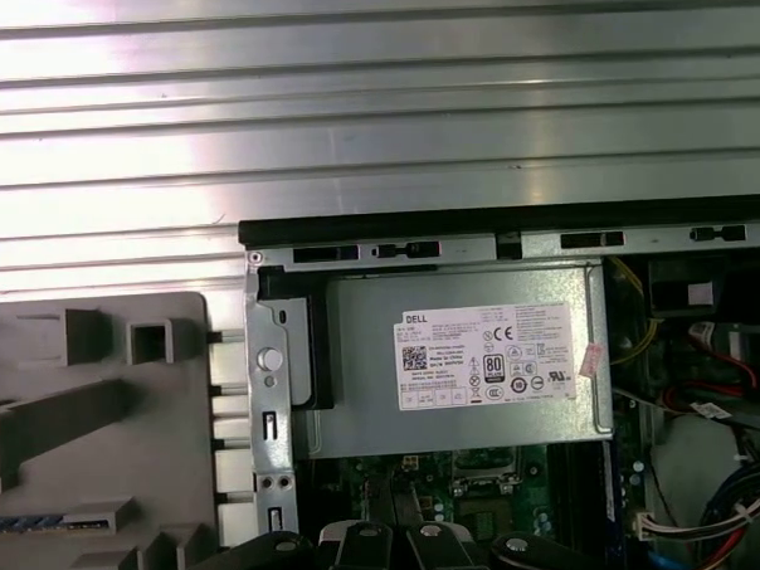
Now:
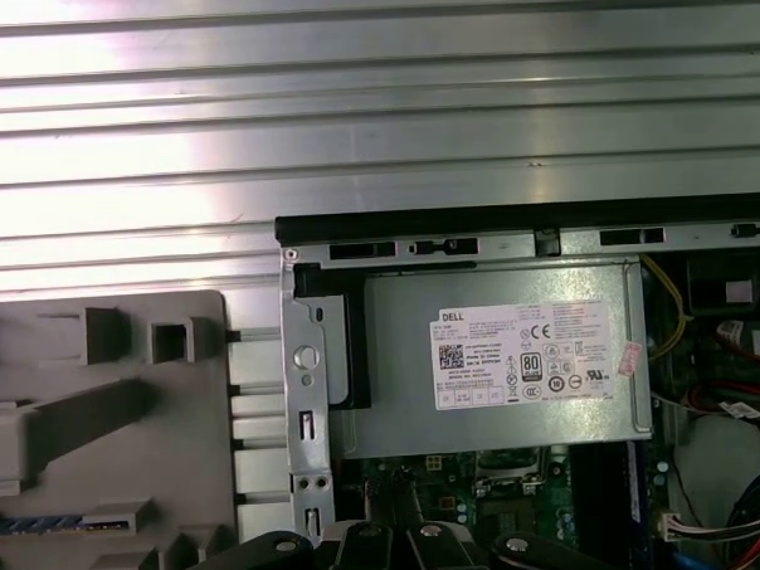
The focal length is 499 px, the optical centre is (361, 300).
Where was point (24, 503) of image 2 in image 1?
[6, 503]
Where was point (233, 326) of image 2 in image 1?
[214, 327]
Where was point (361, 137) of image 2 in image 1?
[341, 140]
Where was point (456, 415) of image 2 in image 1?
[419, 416]
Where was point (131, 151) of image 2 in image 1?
[113, 154]
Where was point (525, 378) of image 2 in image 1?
[488, 379]
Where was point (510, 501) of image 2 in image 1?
[488, 500]
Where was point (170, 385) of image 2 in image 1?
[151, 386]
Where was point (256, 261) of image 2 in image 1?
[237, 262]
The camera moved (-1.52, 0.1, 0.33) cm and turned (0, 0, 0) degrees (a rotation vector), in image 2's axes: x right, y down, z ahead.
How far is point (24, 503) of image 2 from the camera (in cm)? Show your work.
In image 1: (6, 503)
Lens distortion: small
Corrected for the turn = (6, 503) rotated by (0, 0, 0) degrees = (6, 503)
Disparity in x = 6 − 24 = -18 px
Pixels from centre = 6 − 361 = -355 px
Depth = (focal length × move right − pixels from centre × move ahead) ÷ disparity = (499 × (-1.52) − (-355) × 0.33) ÷ (-18) = (-758.48 − (-117.15)) ÷ (-18) = -641.33 ÷ (-18) = 35.6 cm
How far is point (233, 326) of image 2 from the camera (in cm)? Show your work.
In image 1: (214, 327)
Lens distortion: small
Corrected for the turn = (214, 327) rotated by (0, 0, 0) degrees = (214, 327)
Disparity in x = 214 − 233 = -19 px
Pixels from centre = 214 − 361 = -147 px
Depth = (focal length × move right − pixels from centre × move ahead) ÷ disparity = (499 × (-1.52) − (-147) × 0.33) ÷ (-19) = (-758.48 − (-48.51)) ÷ (-19) = -709.97 ÷ (-19) = 37.4 cm
